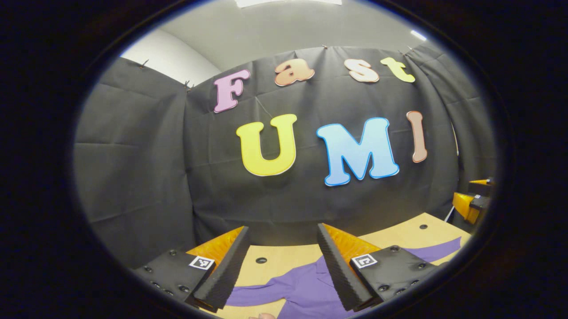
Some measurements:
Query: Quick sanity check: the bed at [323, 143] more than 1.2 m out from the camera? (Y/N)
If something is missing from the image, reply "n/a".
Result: n/a
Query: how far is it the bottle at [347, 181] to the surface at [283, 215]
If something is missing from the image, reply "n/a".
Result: n/a
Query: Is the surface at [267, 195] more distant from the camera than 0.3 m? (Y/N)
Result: Y
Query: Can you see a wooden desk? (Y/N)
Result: Y
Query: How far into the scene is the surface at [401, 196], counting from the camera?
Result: 0.597 m
